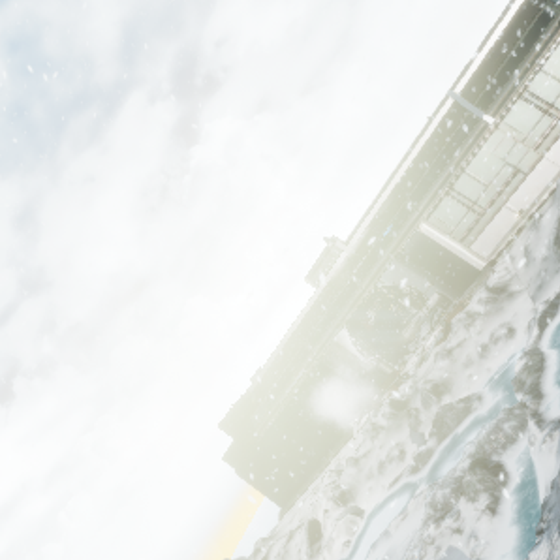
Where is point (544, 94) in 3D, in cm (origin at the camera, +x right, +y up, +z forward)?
(810, 562, 2020)

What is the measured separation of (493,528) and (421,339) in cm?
1298

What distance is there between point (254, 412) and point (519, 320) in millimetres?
13839

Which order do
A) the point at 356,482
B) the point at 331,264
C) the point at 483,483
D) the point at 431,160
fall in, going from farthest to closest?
the point at 331,264
the point at 431,160
the point at 356,482
the point at 483,483

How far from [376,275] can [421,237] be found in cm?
223

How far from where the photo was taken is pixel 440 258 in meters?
22.5

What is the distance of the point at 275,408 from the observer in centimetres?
2660

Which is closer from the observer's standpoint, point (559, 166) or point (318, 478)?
point (559, 166)

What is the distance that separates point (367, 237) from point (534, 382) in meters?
12.5

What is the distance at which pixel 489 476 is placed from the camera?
38.9 ft

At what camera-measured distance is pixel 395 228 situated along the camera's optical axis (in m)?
31.9

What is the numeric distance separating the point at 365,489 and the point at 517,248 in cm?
935

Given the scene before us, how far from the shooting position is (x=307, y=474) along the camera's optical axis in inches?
1041

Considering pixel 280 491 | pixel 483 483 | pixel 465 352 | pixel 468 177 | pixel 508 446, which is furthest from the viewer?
pixel 280 491

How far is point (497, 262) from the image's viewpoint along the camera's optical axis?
2185 cm

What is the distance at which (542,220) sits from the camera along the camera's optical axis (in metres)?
19.1

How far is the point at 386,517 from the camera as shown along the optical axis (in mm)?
17790

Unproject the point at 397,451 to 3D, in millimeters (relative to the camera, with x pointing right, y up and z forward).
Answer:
(3613, -5442, 18822)

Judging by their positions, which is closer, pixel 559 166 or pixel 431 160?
pixel 559 166

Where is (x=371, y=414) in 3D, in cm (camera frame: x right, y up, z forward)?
(344, -526, 2322)

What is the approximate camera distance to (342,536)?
60.6 feet

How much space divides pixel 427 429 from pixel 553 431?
7.67 m

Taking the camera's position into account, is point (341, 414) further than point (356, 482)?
Yes
